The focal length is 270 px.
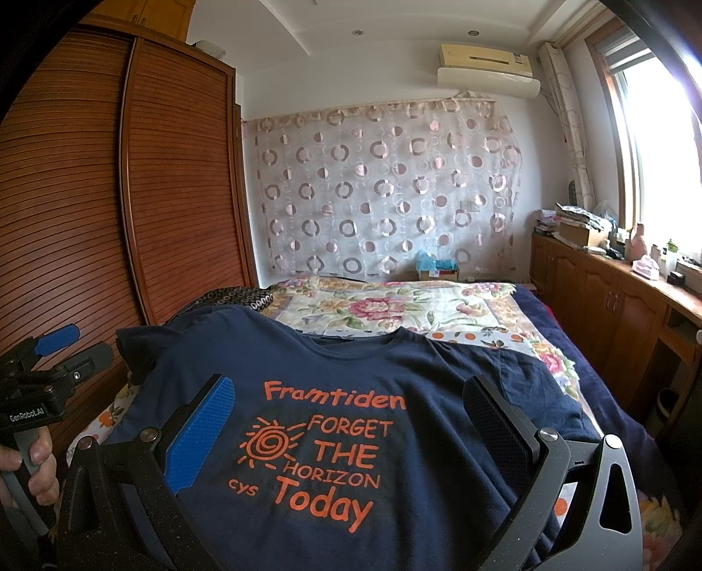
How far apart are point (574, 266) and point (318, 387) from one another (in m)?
1.687

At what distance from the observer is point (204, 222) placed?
3.529 feet

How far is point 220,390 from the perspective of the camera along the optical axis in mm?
101

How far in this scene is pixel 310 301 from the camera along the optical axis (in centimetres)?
136.5

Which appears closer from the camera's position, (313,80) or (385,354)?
(385,354)

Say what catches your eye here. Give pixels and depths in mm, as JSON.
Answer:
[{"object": "floral quilt", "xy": [395, 303], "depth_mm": 1285}]

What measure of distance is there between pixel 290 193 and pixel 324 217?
359 millimetres

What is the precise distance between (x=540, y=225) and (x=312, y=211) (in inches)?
72.97

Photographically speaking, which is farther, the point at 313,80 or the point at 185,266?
the point at 313,80

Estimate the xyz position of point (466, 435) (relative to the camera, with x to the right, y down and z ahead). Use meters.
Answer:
(0.124, 0.141, 0.245)

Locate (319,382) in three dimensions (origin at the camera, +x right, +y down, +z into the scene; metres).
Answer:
(-0.041, 0.112, 0.368)

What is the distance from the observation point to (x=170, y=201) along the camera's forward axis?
85.2cm

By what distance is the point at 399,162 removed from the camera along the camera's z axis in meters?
1.862

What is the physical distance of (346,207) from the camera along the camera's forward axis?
2069mm

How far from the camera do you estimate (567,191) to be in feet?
5.201

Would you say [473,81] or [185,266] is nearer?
[185,266]

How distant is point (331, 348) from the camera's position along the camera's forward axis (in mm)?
445

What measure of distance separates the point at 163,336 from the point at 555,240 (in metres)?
2.099
